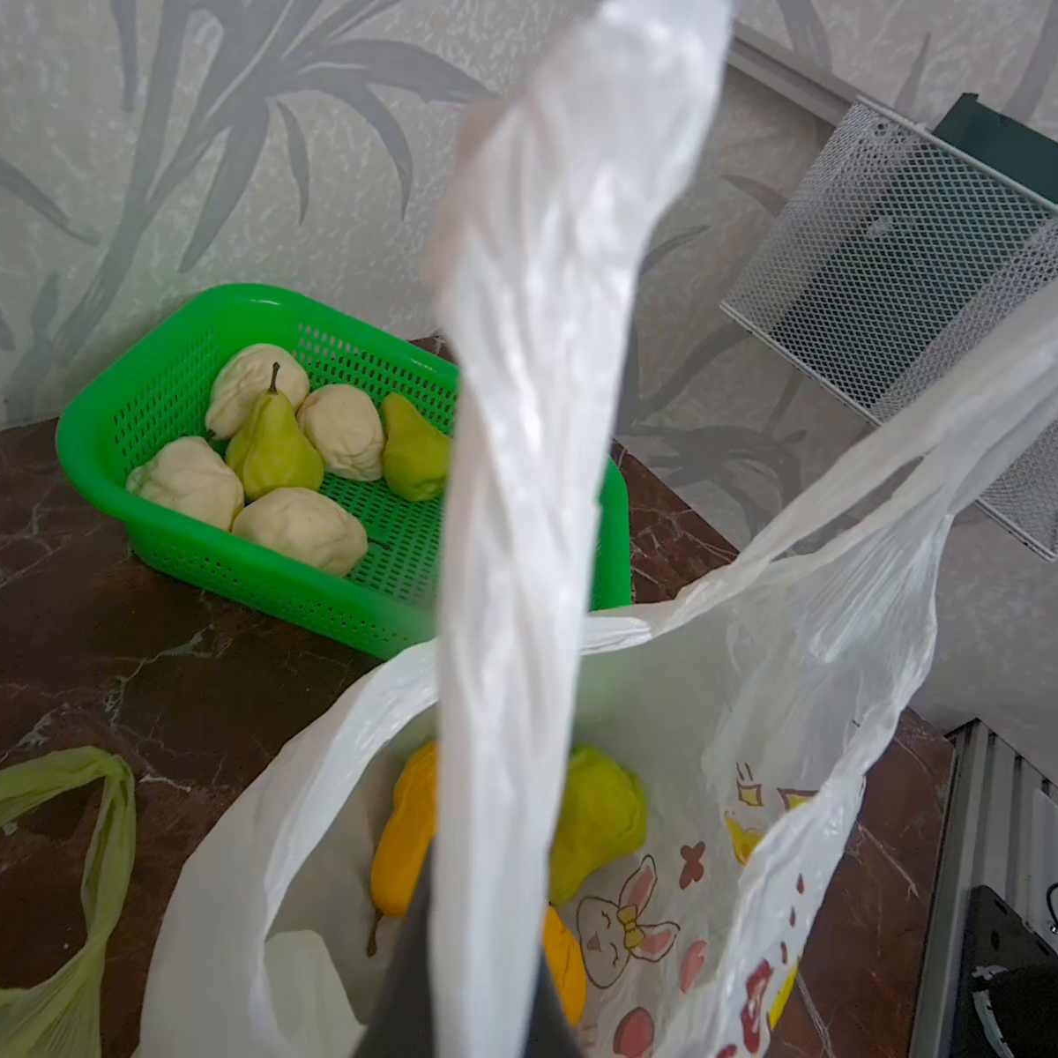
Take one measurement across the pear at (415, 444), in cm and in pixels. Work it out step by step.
Physical span ≈ 7.5 cm
Endpoints: (415, 408), (417, 500)
Span in the image = sqrt((417 - 415)^2 + (500 - 408)^2) = 92 px
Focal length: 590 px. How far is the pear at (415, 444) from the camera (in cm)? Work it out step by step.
Depth = focal length * physical span / span in the image = 590 * 7.5 / 92 = 48.1 cm
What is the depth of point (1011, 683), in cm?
62.5
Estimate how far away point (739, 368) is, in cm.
70.5
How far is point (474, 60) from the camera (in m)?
0.561
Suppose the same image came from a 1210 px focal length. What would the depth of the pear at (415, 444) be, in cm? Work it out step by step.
Depth = focal length * physical span / span in the image = 1210 * 7.5 / 92 = 98.6 cm
